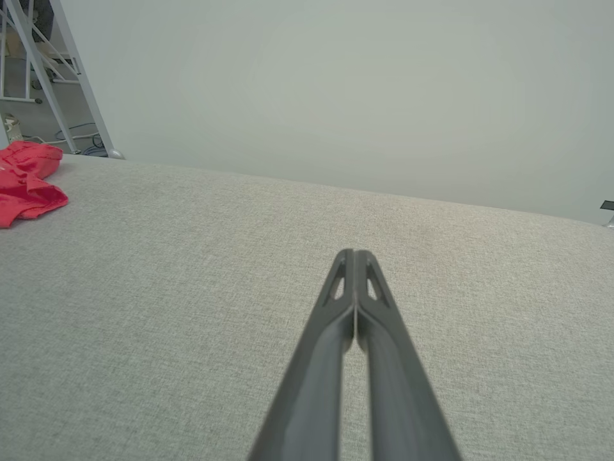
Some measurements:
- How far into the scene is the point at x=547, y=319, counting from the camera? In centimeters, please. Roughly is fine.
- Roughly 26 cm from the viewpoint.
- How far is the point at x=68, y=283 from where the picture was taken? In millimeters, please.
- Roughly 305 mm.
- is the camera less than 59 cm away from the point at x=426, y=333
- Yes
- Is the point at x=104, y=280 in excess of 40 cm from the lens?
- No
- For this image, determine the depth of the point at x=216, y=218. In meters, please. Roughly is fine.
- Roughly 0.38 m.
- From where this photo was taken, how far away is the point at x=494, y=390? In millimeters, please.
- 213 mm from the camera.
